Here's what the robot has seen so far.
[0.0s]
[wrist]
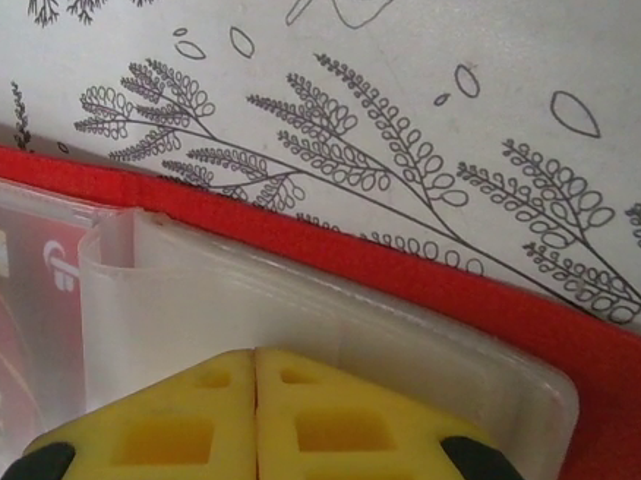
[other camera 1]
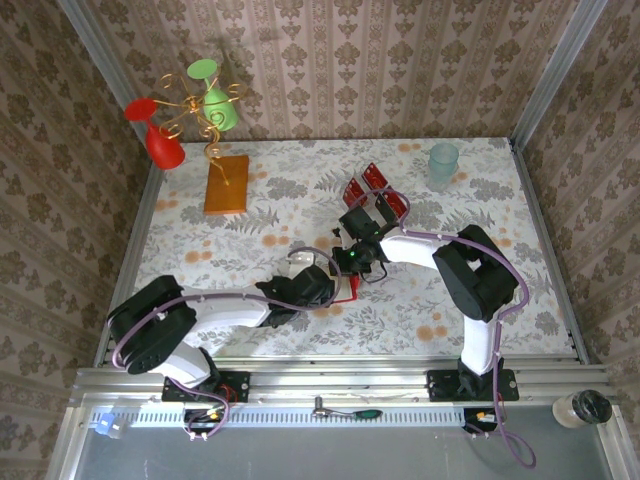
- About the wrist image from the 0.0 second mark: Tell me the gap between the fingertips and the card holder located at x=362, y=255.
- 2.7 centimetres
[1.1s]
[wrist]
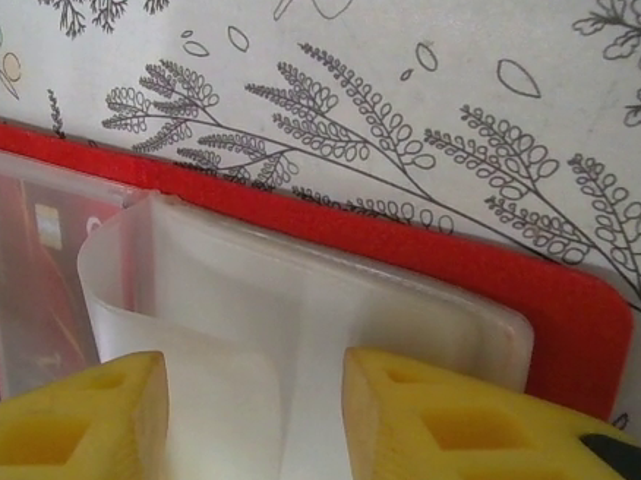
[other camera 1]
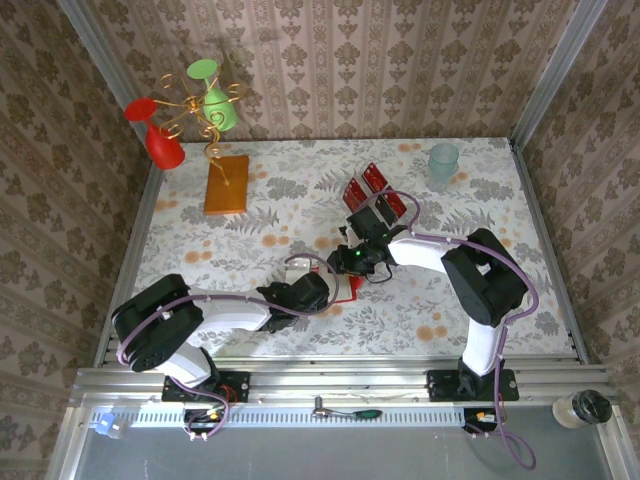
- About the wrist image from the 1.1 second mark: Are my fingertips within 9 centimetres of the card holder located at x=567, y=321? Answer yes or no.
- yes
